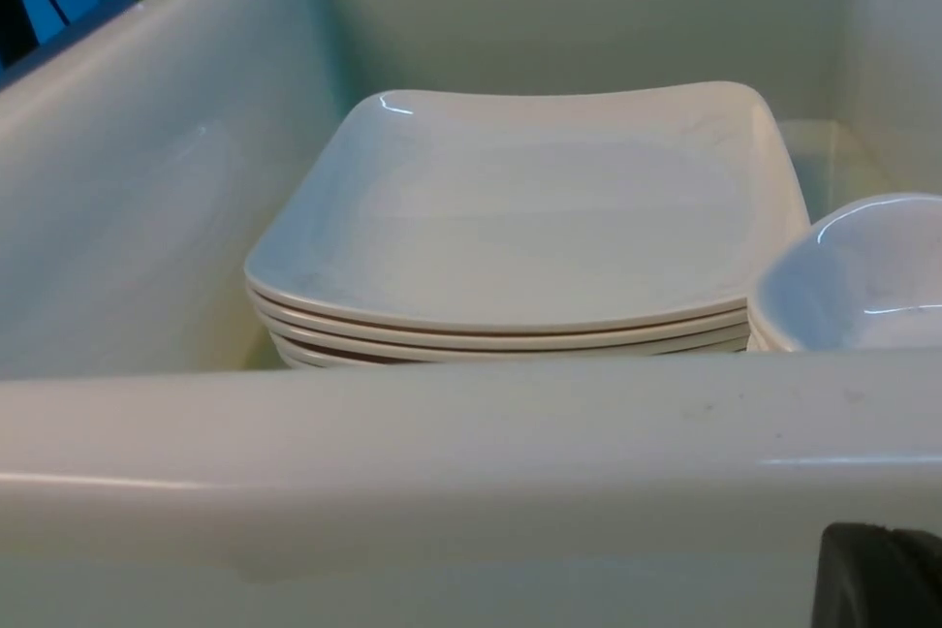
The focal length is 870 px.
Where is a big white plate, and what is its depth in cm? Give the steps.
Pixel: (492, 213)
Endpoints: (278, 217), (803, 203)
Size in pixels = √((803 - 278)² + (217 - 203)²) = 525 px
True size ≈ 23.0 cm
Depth = focal length · true size / size in pixels = 870 · 23.0 / 525 = 38.1 cm
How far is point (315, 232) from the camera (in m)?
0.393
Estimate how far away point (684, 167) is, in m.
0.433
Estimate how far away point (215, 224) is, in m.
0.374
